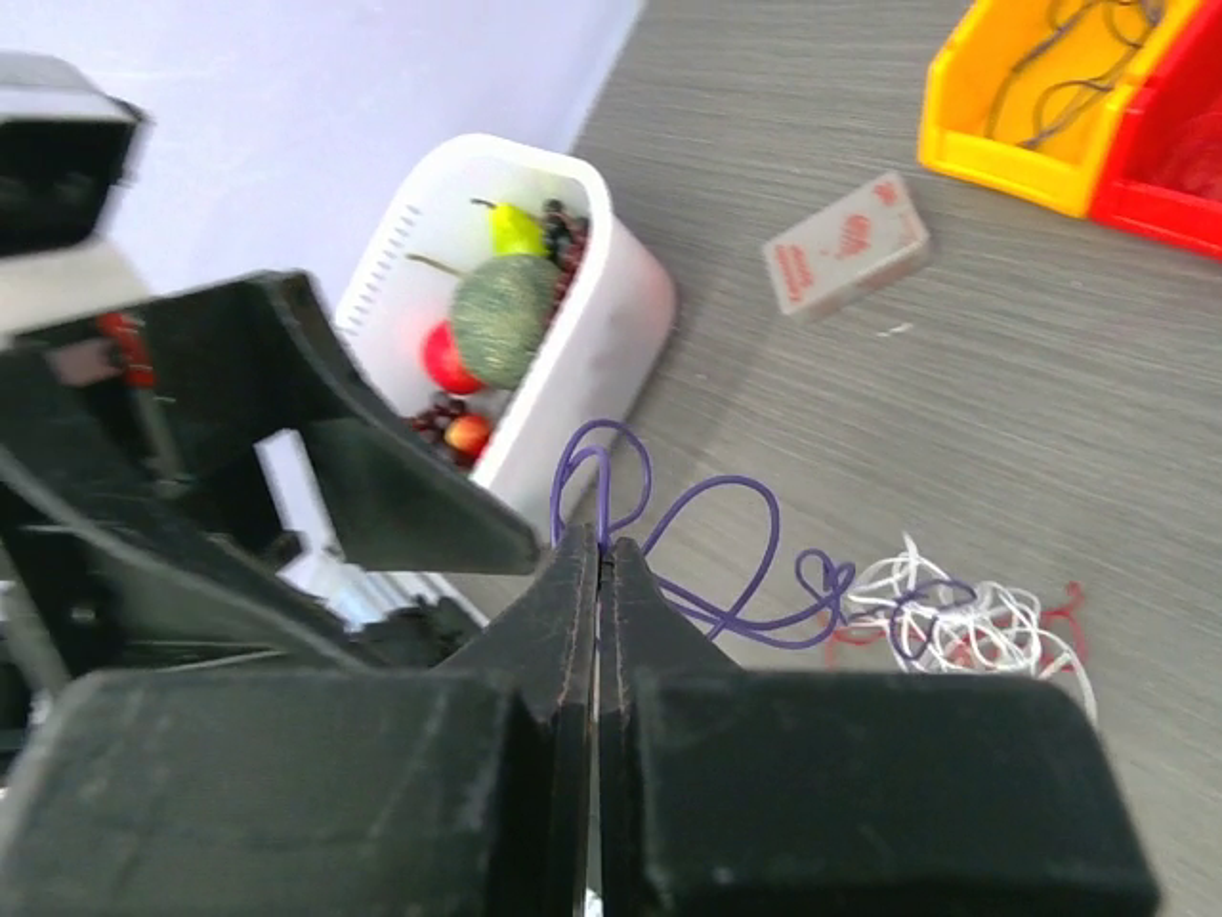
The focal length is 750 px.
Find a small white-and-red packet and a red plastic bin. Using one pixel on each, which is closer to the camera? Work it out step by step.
Small white-and-red packet: pixel (863, 243), depth ≈ 53.4 cm
Red plastic bin: pixel (1159, 182), depth ≈ 45.1 cm
Comparison: 45.1 < 53.4
Closer: red plastic bin
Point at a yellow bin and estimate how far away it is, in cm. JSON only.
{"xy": [1033, 85], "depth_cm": 51.1}
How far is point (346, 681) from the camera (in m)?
0.035
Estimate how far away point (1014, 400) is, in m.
0.474
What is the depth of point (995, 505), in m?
0.466
